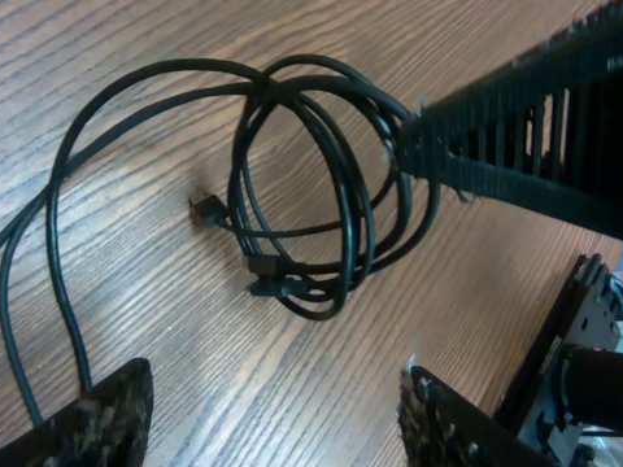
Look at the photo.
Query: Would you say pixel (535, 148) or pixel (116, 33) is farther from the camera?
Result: Pixel (116, 33)
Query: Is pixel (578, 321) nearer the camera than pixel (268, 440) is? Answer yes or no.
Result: No
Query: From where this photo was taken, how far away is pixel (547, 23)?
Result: 51.3 cm
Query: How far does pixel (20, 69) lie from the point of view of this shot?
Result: 21.0 cm
